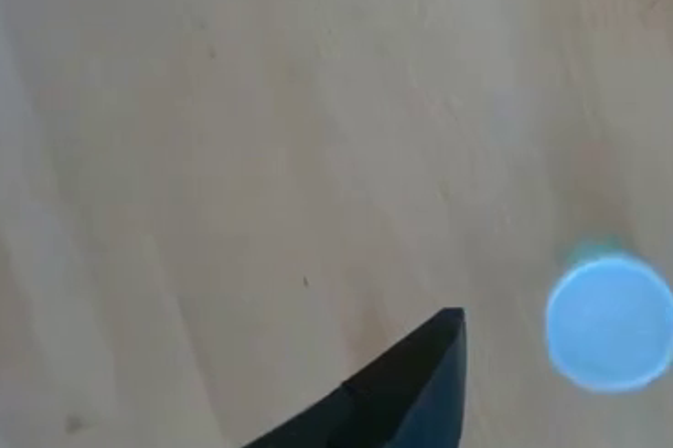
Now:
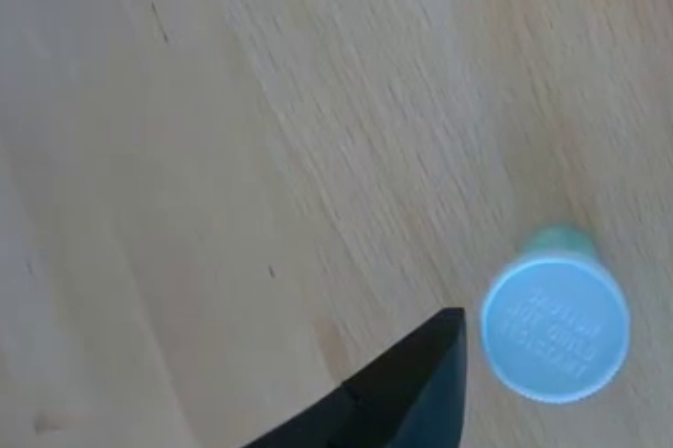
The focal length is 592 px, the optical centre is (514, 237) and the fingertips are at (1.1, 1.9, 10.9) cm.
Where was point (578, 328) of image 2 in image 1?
[631, 321]
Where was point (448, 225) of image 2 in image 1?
[498, 230]
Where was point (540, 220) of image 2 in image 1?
[584, 227]
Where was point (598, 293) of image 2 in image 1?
[654, 296]
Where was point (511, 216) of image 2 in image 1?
[556, 222]
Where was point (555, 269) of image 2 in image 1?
[611, 268]
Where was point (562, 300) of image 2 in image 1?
[617, 296]
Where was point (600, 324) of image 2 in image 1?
[650, 318]
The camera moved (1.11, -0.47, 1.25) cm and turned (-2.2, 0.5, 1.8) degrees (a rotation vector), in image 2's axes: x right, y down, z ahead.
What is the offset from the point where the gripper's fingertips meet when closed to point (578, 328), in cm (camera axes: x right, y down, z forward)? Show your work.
Match in image 1: (631, 321)
Lens distortion: small
Without the rotation = (631, 321) rotated by (2.2, -0.5, -1.8) degrees = (627, 294)
Shift in x = 627 - 578 = 49 px
Pixels from centre = 627 - 514 = 113 px
Depth = (focal length × move right - pixels from centre × move ahead) / shift = (592 × 1.11 - 113 × 1.25) / 49 = (657.12 - 141.25) / 49 = 515.87 / 49 = 10.5 cm
Right of the camera = (x - centre x) × depth / focal length = (578 - 514) × 10.5 / 592 = 1.1 cm
Down from the camera = (y - centre y) × depth / focal length = (328 - 237) × 10.5 / 592 = 1.6 cm
Offset = (right, down, depth) - fingertips = (1.1, 1.6, 10.5) - (1.1, 1.9, 10.9) = (0.0, -0.3, -0.4) cm
Between the fingers? yes
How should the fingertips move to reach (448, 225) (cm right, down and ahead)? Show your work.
Match in image 1: (498, 230)
Lens distortion: small
Without the rotation = (498, 230) rotated by (2.2, -0.5, -1.8) degrees = (492, 208)
Shift in x = 492 - 448 = 44 px
Pixels from centre = 492 - 514 = -22 px
Depth = (focal length × move right - pixels from centre × move ahead) / shift = (592 × 1.11 - (-22) × 1.25) / 44 = (657.12 - (-27.5)) / 44 = 684.62 / 44 = 15.6 cm
Right of the camera = (x - centre x) × depth / focal length = (448 - 514) × 15.6 / 592 = -1.7 cm
Down from the camera = (y - centre y) × depth / focal length = (225 - 237) × 15.6 / 592 = -0.3 cm
Offset = (right, down, depth) - fingertips = (-1.7, -0.3, 15.6) - (1.1, 1.9, 10.9) = (-2.8, -2.2, 4.7) cm
Between the fingers? no
